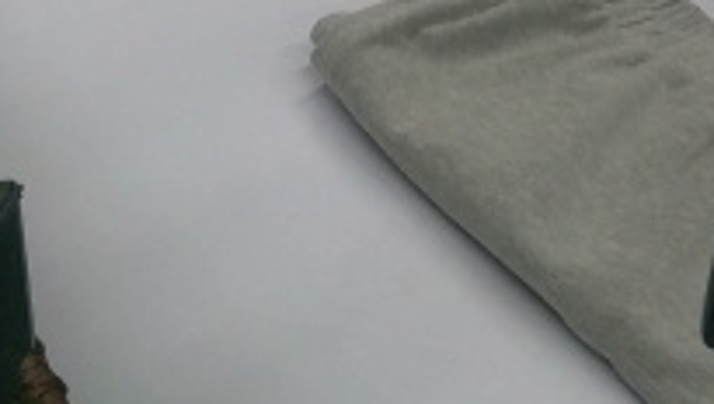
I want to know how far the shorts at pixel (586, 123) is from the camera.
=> 336 millimeters
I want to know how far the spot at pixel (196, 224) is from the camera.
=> 297 millimeters
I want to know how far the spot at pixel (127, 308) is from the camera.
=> 269 millimeters
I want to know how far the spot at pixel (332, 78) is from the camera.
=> 341 millimeters
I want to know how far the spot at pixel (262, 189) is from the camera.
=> 313 millimeters
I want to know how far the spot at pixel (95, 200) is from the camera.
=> 301 millimeters
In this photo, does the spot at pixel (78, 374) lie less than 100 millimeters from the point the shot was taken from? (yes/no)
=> No
